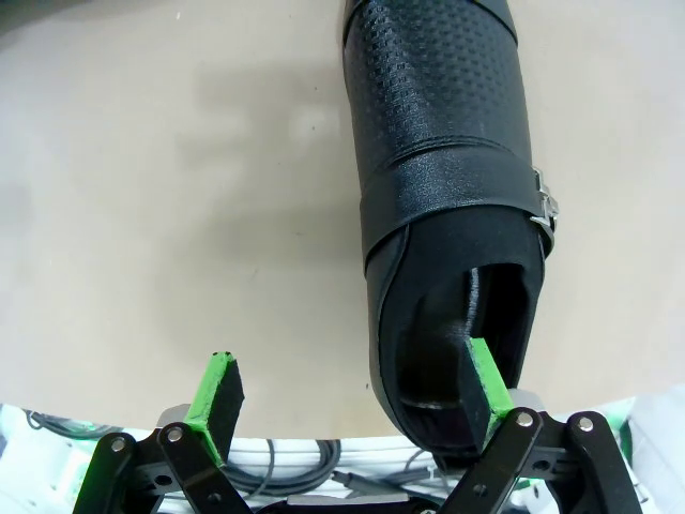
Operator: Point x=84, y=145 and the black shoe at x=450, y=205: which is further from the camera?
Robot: point x=84, y=145
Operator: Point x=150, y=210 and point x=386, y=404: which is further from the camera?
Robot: point x=150, y=210
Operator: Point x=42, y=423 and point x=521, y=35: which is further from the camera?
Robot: point x=42, y=423
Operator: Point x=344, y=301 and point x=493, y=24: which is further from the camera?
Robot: point x=344, y=301
